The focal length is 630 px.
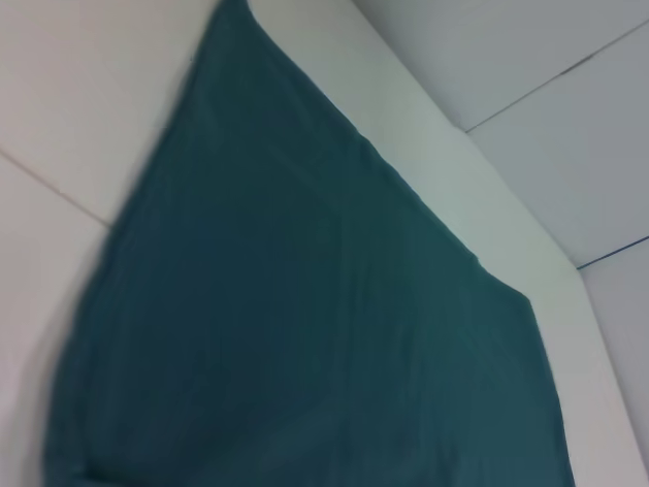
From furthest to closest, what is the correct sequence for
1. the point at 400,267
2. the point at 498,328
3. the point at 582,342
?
the point at 582,342
the point at 498,328
the point at 400,267

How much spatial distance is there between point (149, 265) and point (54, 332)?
62 mm

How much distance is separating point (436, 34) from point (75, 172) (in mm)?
626

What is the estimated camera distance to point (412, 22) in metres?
0.81

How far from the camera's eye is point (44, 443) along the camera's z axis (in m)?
0.23

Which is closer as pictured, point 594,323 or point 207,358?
point 207,358

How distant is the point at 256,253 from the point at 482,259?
0.41 metres

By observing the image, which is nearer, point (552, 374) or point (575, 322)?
point (552, 374)

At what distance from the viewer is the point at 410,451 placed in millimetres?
411

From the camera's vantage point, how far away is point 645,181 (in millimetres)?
958

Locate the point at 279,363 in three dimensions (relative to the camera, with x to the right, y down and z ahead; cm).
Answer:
(-2.5, 6.6, 34.6)

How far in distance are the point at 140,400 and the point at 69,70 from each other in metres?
0.18

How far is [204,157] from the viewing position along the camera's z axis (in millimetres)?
379

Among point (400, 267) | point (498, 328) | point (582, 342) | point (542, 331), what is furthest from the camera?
point (582, 342)

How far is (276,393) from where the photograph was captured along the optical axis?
0.33 m

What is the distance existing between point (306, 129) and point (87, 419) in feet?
1.07

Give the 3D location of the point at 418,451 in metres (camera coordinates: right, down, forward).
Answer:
(0.062, 0.138, 0.419)

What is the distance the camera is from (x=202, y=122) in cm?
39.4

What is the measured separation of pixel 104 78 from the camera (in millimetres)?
346

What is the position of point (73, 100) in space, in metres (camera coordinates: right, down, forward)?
(-0.127, -0.072, 0.319)

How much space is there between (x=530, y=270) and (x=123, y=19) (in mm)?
648

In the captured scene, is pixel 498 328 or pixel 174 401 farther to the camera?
pixel 498 328

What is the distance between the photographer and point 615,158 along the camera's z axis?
0.93 m
